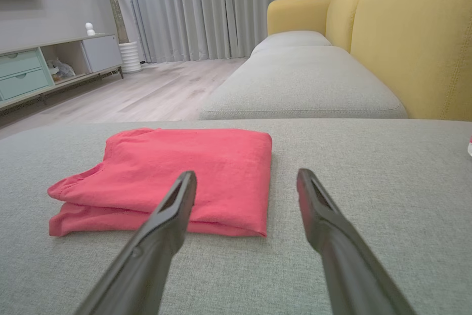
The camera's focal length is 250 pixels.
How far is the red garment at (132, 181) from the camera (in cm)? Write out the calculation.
True span ~ 21.6 cm
Endpoints: (58, 181), (269, 182)
Span in the image = sqrt((269 - 58)**2 + (182 - 181)**2) = 211 px
Distance = focal length * true span / span in the image = 250 * 21.6 / 211 = 25.6 cm
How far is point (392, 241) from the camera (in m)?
0.203
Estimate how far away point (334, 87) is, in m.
0.663
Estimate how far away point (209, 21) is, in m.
3.438
